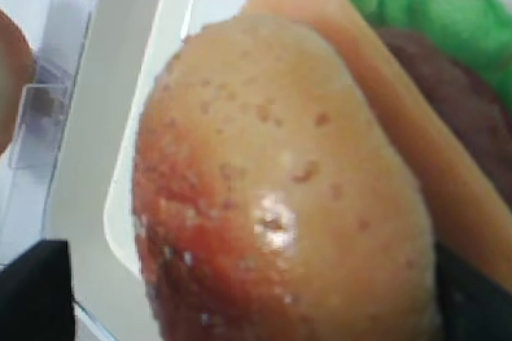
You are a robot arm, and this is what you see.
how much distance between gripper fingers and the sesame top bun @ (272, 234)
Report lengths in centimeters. 3.5
